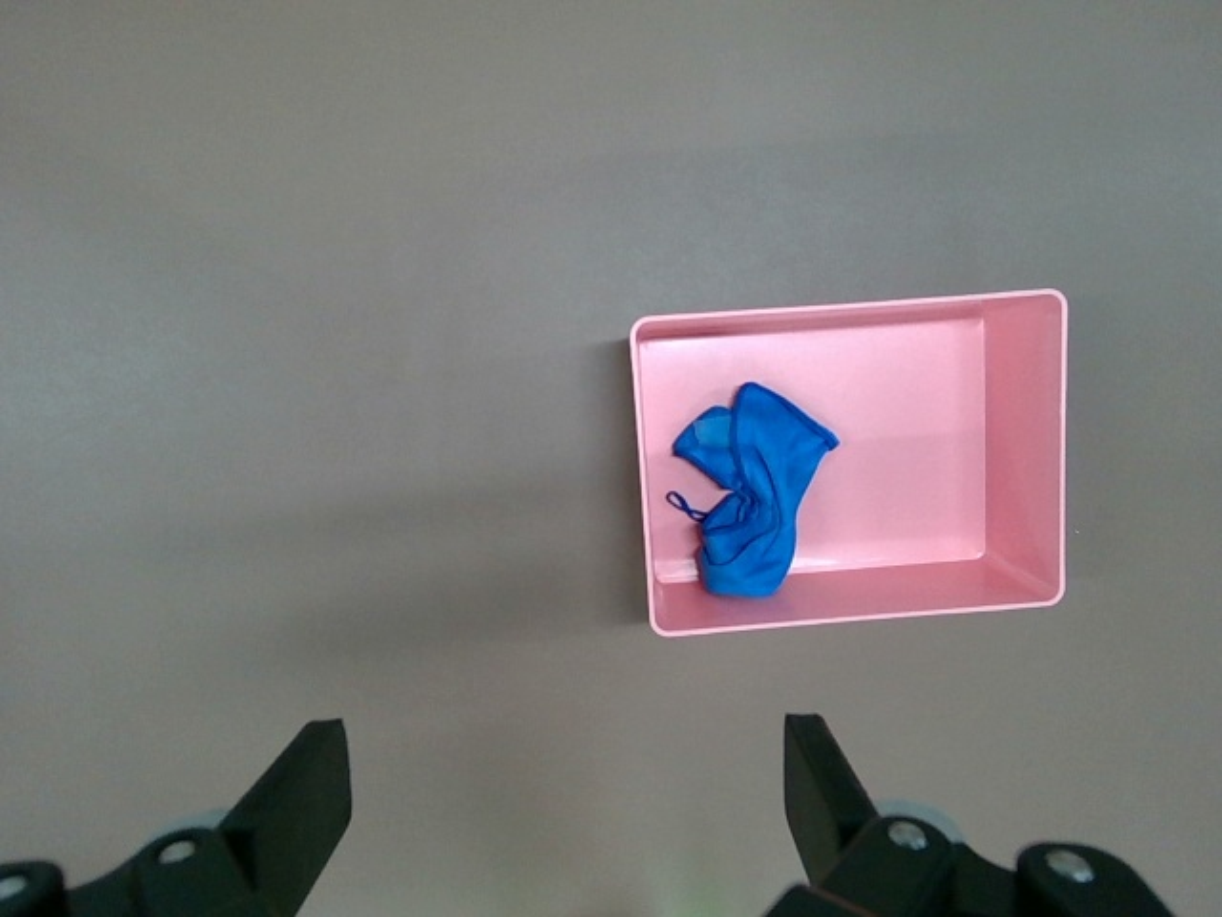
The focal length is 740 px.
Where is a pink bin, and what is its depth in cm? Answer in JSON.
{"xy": [930, 514], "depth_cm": 65.4}
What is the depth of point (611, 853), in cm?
69.8
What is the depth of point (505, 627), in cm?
66.6
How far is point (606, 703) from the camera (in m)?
0.677
